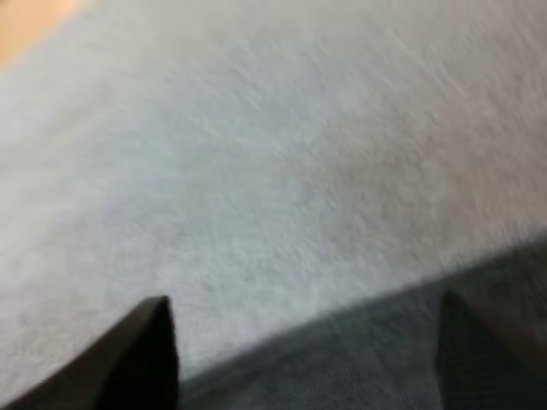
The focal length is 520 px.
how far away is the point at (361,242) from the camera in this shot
About 223 millimetres
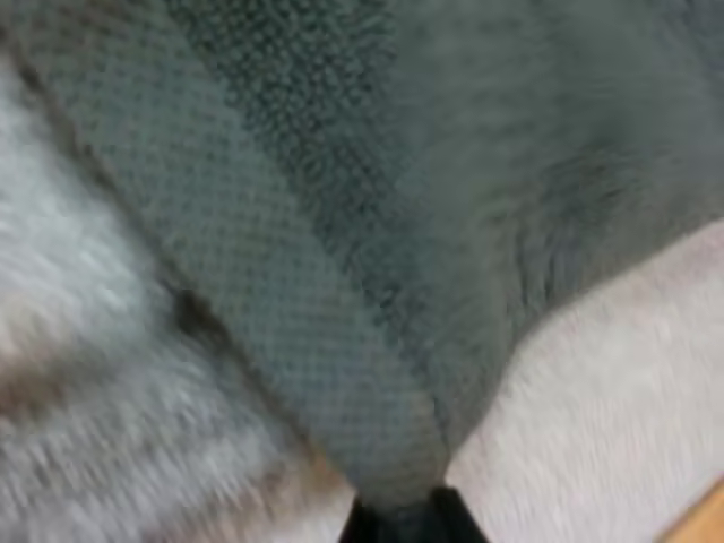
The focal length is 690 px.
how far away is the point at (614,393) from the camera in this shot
About 211 millimetres
